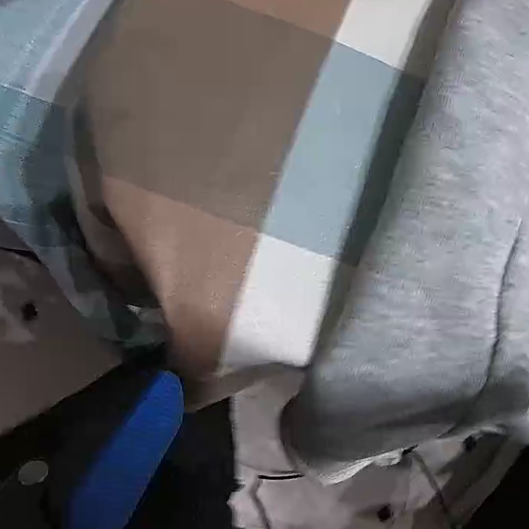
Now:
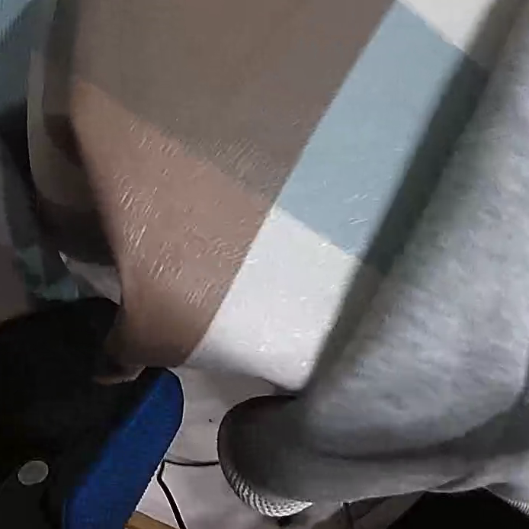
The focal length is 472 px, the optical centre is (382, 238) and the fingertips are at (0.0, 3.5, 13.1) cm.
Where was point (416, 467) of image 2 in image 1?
[418, 419]
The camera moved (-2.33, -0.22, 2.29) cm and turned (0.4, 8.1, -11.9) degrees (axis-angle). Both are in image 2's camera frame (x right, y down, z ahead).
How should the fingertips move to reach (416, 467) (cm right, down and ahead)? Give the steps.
Same point in image 1: (418, 419)
Lens distortion: significant, but it mostly cancels in the depth
Corrected for the turn = (418, 419) rotated by (-0.4, -8.1, 11.9) degrees = (313, 420)
Disparity in x = 313 − 416 = -103 px
Pixels from centre = 313 − 382 = -69 px
Depth = (focal length × move right − pixels from centre × move ahead) / disparity = (472 × (-2.33) − (-69) × 2.29) / (-103) = (-1099.76 − (-158.01)) / (-103) = -941.75 / (-103) = 9.1 cm
Right of the camera ≈ 0.7 cm
Down from the camera ≈ 4.8 cm
Offset = (right, down, depth) − fingertips = (0.7, 4.8, 9.1) − (0.0, 3.5, 13.1) = (0.7, 1.3, -4.0) cm
If I closed now, would that point be between the fingertips? maybe
